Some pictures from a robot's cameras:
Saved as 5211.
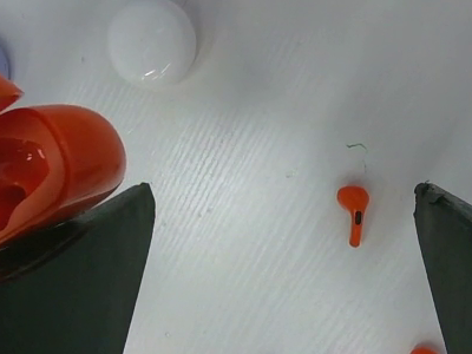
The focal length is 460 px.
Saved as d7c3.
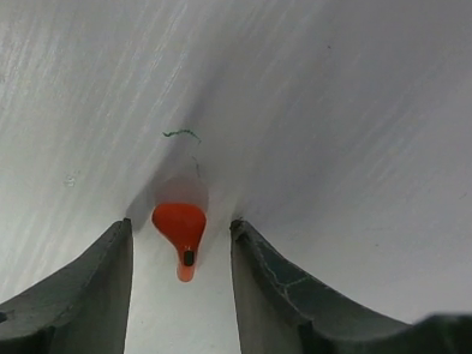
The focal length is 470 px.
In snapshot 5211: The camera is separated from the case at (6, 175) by 9.3 centimeters.
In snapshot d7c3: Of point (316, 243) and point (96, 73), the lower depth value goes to point (96, 73).
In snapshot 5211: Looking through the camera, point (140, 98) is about 26.9 centimeters away.
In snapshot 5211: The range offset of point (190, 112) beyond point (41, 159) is 16.9 centimeters.
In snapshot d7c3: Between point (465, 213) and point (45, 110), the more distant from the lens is point (465, 213).
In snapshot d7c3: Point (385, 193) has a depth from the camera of 14.5 centimeters.
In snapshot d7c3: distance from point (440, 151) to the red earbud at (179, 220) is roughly 7.7 centimeters
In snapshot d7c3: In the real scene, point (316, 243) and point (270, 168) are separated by 3.2 centimeters, point to point.
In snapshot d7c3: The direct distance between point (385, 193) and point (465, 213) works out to 2.6 centimeters.
